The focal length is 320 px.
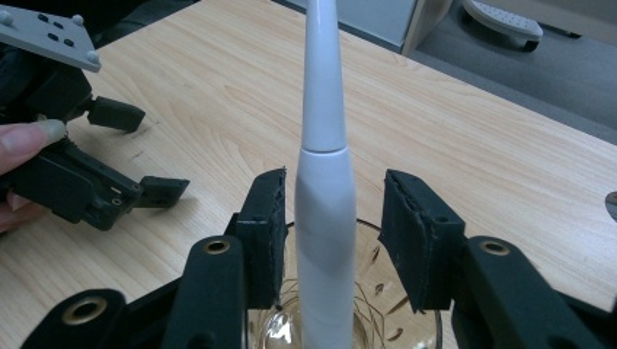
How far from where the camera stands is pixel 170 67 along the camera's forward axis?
35.3cm

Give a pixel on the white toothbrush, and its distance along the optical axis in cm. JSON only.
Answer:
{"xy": [325, 197], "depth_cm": 8.8}

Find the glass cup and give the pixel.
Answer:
[379,306]

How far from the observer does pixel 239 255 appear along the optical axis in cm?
6.5

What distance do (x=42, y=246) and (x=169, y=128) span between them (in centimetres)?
13.5

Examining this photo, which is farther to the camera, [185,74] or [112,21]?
[112,21]

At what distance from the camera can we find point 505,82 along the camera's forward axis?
1.296 meters

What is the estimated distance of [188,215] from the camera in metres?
0.247

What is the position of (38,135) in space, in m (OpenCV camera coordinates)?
(-0.142, -0.020, 0.165)

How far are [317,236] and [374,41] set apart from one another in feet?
4.659

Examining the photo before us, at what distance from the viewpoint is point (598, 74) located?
4.480ft

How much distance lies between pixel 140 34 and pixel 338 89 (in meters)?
0.402

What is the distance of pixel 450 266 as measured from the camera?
0.239 ft

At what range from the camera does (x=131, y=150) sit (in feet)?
0.924

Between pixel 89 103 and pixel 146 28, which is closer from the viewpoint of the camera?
pixel 89 103

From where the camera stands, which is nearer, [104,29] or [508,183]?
[508,183]

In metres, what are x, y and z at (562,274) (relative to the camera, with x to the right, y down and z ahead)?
(0.191, 0.075, 0.236)

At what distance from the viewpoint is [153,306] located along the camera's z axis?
0.200ft

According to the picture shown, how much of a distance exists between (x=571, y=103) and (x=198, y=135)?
4.923 ft
